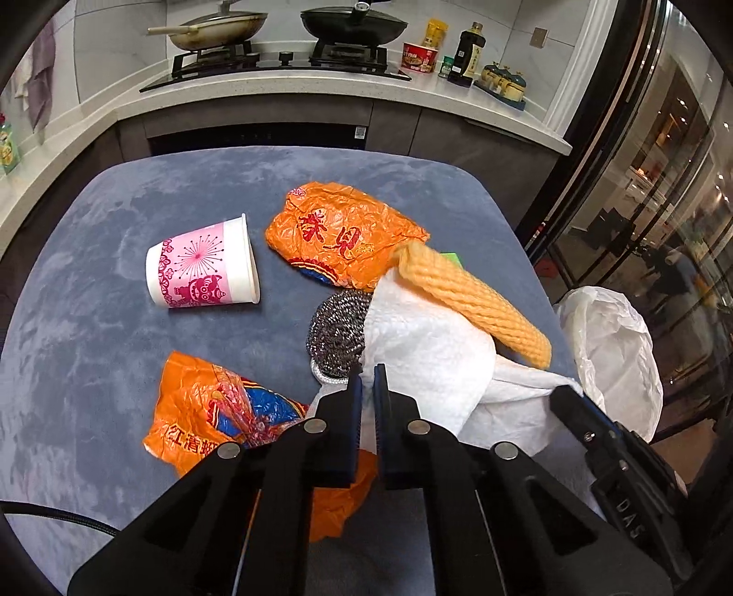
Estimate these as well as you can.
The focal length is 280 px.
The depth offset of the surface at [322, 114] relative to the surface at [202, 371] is 402 mm.
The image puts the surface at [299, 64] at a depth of 542 mm.
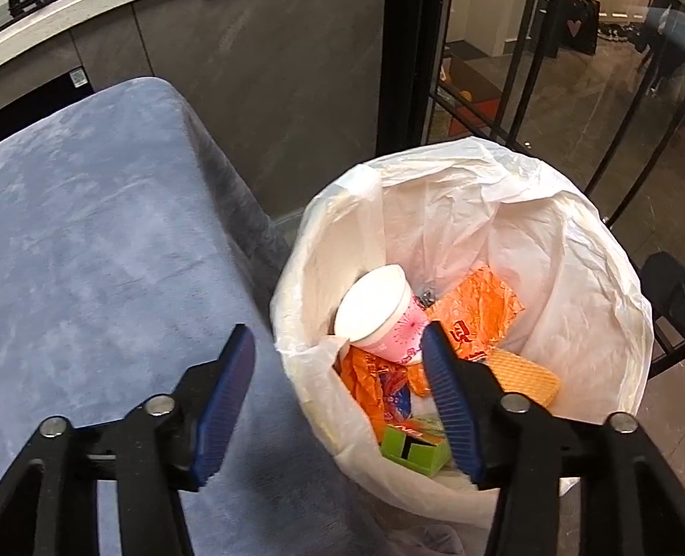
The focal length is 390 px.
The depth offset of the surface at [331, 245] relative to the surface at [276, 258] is -348 mm.
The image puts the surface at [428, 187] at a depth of 287 mm.
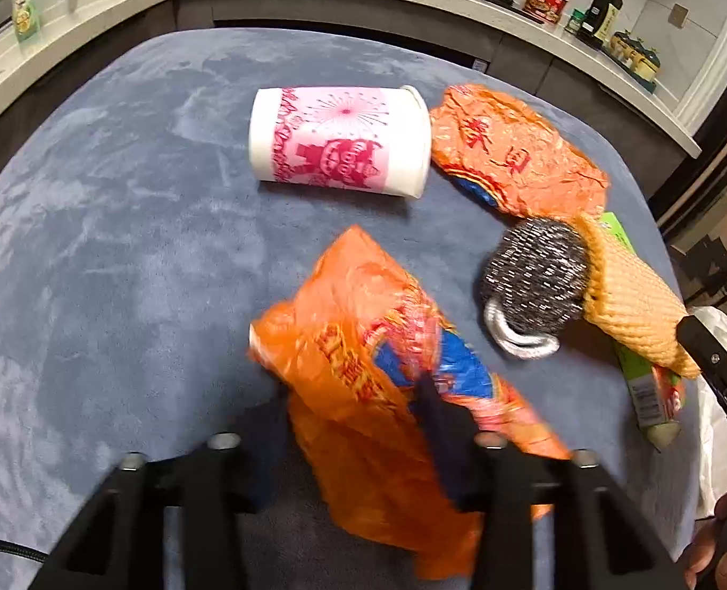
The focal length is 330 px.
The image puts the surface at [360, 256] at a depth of 118 mm.
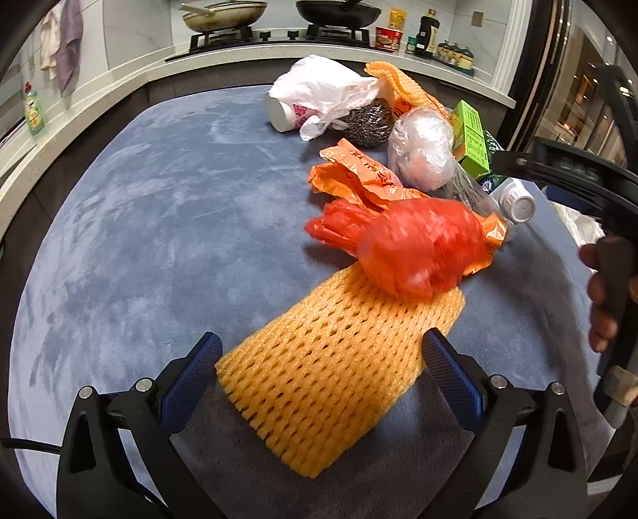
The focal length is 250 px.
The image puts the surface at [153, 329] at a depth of 110 mm.
